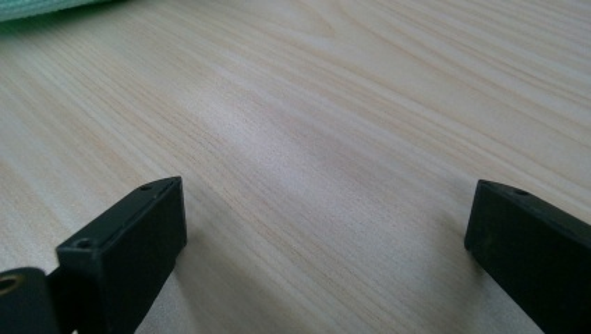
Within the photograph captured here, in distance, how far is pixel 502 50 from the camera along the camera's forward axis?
5.45 inches

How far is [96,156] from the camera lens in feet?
0.369

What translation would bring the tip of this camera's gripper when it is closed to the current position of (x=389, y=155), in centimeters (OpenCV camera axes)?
(2.6, -1.1, 0.1)

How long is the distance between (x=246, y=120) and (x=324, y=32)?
61 millimetres

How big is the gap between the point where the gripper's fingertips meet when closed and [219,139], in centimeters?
4.1

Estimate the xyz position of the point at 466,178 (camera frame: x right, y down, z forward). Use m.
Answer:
(0.062, 0.004, 0.108)

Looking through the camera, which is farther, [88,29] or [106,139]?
[88,29]

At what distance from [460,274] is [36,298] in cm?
10.3

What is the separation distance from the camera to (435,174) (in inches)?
4.30

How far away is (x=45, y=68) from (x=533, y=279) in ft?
0.619

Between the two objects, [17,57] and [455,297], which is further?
[17,57]

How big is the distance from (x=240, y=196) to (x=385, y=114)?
0.066 meters

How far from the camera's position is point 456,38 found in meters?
0.142

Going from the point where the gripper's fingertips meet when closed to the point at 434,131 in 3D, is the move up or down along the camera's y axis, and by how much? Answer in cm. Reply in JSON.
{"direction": "up", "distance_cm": 2.0}

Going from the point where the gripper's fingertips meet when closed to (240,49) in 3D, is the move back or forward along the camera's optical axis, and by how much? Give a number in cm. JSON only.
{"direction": "forward", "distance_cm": 2.6}

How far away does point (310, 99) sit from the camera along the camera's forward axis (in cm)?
12.5

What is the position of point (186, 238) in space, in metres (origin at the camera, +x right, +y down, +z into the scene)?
(-0.035, 0.023, 0.098)

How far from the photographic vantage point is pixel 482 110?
0.123 meters

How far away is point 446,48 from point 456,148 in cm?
5.5

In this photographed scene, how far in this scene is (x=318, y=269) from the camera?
94 millimetres

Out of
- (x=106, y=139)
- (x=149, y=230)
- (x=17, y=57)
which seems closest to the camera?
(x=149, y=230)

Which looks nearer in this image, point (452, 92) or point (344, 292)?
point (344, 292)

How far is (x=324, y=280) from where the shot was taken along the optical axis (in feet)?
0.304

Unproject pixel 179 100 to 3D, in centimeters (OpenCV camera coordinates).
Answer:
(-4.8, -2.7, 12.5)

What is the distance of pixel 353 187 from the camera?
0.351 feet

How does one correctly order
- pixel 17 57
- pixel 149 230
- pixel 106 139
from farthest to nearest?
1. pixel 17 57
2. pixel 106 139
3. pixel 149 230
